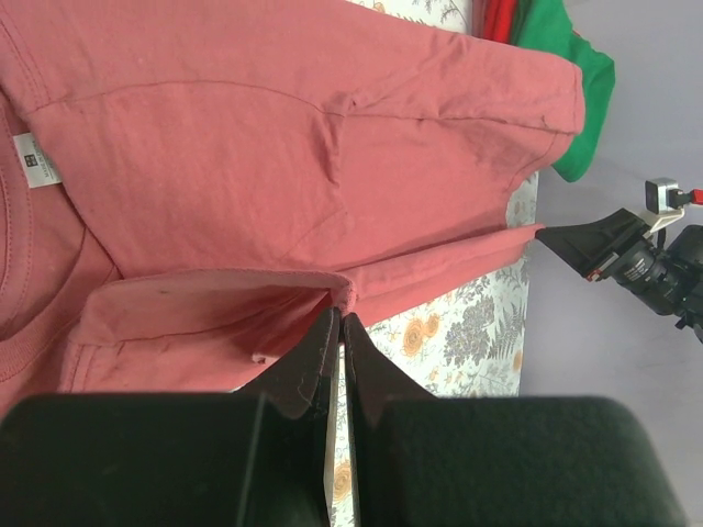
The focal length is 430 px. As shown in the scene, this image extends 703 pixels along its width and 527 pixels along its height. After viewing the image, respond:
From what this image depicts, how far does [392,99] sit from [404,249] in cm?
15.3

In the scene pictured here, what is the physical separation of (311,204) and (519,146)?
31.6 centimetres

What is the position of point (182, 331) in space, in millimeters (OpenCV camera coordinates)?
(-91, 36, 243)

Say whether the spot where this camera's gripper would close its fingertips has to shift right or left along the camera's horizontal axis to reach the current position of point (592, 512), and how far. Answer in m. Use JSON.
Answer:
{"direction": "right", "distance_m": 0.018}

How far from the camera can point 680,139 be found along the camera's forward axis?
0.639 meters

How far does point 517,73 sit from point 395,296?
0.289 m

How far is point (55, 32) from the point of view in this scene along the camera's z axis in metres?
0.210

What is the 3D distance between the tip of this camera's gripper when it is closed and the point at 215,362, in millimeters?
133

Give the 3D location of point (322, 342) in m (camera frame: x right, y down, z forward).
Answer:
(-0.005, 0.019, 0.109)

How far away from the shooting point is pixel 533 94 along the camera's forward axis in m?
0.493

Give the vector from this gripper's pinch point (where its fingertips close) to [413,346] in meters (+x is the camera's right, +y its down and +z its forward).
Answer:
(0.083, 0.073, 0.350)

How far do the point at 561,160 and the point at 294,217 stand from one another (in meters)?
0.436

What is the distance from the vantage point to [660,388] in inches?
26.94

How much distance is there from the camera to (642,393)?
2.305 feet

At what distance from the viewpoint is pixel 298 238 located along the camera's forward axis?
34.3 centimetres

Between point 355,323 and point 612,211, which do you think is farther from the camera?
point 612,211

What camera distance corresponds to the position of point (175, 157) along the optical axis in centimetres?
26.7

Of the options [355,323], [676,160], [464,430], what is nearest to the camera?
[464,430]

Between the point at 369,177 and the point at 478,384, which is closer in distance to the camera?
the point at 369,177

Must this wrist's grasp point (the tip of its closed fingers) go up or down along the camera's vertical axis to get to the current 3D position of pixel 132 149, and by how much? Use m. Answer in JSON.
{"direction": "up", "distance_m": 0.086}

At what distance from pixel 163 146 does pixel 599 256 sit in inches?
21.45

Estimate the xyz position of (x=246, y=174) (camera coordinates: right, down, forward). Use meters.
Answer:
(-0.068, -0.066, 0.303)

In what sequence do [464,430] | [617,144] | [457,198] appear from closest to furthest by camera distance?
[464,430], [457,198], [617,144]

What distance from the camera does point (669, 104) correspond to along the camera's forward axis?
2.110 ft

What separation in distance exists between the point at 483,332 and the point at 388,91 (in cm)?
39.4

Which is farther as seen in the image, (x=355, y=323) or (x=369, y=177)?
(x=369, y=177)

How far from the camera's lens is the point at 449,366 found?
57.5cm
